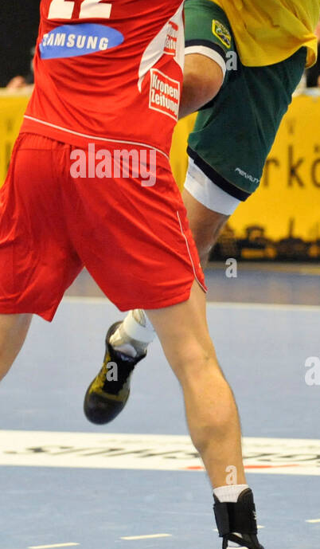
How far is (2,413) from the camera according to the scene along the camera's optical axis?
24.6ft

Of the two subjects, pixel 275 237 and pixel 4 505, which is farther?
pixel 275 237

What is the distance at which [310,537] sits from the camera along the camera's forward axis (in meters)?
5.36

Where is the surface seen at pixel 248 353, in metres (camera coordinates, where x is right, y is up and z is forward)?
(0.46, -0.41, 9.06)

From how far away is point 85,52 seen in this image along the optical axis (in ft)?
15.1

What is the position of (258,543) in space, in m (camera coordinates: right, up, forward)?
(0.26, -0.70, 4.58)

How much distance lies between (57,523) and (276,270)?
7456 mm

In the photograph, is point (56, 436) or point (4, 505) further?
point (56, 436)

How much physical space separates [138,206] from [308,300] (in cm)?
663

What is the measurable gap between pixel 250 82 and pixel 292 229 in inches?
255

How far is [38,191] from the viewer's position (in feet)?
15.0

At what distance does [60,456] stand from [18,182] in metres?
2.21

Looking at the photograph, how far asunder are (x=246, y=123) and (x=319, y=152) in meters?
6.22

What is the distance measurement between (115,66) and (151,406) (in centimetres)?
329

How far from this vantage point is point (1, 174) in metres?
13.5

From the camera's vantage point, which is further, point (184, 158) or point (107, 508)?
point (184, 158)

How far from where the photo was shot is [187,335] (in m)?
4.57

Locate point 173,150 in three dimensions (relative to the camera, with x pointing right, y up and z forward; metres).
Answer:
(0.10, 0.91, 12.81)

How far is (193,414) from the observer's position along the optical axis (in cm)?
458

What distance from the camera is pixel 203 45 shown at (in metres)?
6.01

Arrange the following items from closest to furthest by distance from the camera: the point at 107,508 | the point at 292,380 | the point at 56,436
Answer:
the point at 107,508 → the point at 56,436 → the point at 292,380

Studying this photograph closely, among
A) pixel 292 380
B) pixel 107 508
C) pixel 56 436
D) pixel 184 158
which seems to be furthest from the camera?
pixel 184 158

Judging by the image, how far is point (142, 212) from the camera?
178 inches
